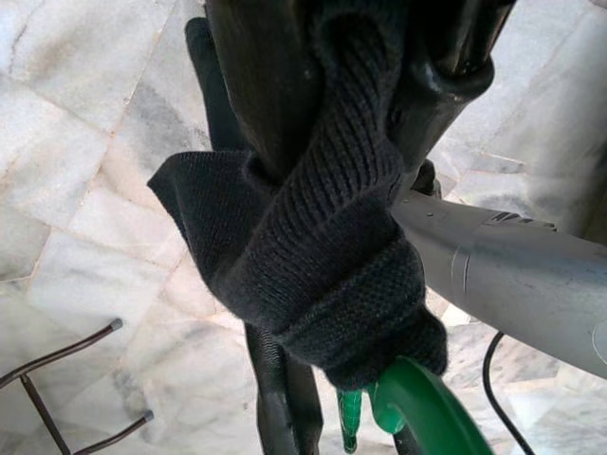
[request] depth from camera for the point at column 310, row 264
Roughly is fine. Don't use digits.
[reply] six centimetres
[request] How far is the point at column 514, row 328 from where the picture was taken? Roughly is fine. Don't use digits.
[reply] twenty-five centimetres
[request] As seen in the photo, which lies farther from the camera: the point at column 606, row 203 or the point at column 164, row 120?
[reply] the point at column 606, row 203
